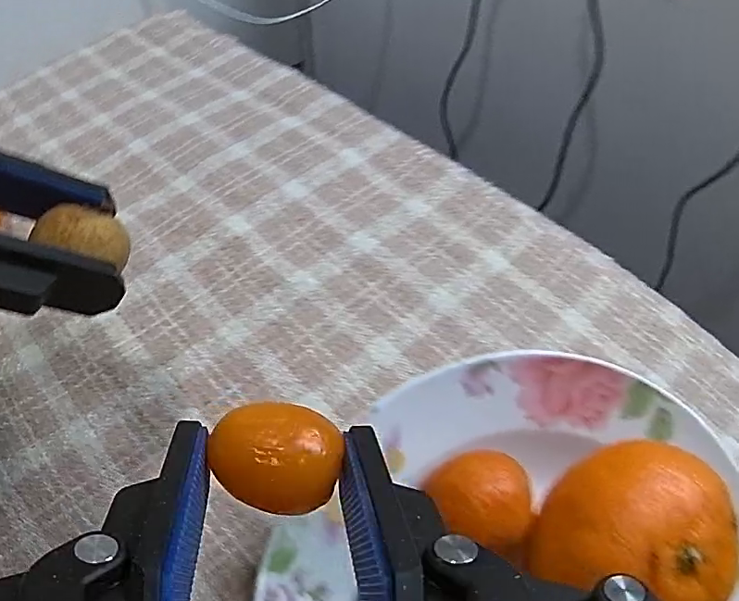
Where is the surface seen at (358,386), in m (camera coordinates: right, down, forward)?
(-0.004, 0.034, 0.224)

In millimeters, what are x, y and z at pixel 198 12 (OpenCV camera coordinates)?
(-150, -271, 468)

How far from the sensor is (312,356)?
0.231m

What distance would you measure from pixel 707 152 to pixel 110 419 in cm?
41.7

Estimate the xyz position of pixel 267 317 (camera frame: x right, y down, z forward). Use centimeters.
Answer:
(-4.4, 0.7, 24.1)

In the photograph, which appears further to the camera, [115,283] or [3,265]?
[115,283]

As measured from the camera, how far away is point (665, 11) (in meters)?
0.319

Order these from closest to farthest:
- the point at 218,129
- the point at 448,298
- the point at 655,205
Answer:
the point at 448,298 → the point at 218,129 → the point at 655,205

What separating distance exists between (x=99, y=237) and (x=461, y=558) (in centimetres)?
12.2

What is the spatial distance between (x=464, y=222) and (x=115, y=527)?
0.771 feet

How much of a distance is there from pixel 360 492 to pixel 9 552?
0.156 metres

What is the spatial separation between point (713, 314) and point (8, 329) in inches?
19.86

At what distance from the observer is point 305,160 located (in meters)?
0.302

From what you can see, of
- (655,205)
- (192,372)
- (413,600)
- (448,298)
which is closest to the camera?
(413,600)

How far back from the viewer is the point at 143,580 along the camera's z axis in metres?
0.069

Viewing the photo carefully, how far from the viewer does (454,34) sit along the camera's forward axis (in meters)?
0.462

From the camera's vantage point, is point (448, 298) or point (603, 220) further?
point (603, 220)

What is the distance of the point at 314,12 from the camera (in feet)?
1.818

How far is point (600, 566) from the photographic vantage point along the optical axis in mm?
132

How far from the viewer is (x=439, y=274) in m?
0.262

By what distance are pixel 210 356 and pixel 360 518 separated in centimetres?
14.8

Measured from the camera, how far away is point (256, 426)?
0.111m

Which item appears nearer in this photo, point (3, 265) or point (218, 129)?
point (3, 265)
